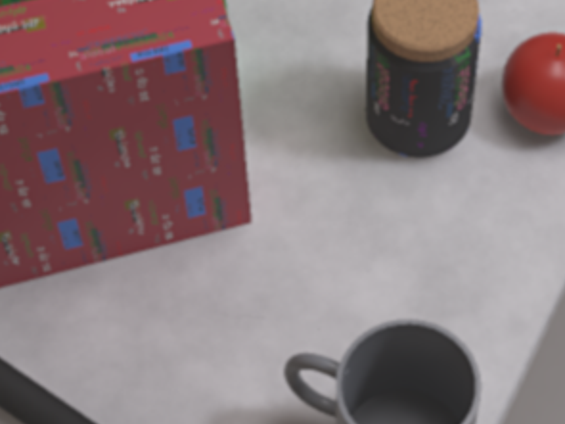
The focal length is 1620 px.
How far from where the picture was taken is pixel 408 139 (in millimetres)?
1076

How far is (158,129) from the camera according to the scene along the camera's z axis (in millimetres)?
959

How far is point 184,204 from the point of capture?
1036 mm

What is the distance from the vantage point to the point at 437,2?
1011 mm

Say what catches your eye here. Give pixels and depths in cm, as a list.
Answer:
- mug [399, 407]: 100.5 cm
- box [89, 121]: 93.4 cm

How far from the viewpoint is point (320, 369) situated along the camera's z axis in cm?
93.6

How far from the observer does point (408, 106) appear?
1.044 metres

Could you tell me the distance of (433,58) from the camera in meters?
1.001

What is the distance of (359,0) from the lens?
117.2cm
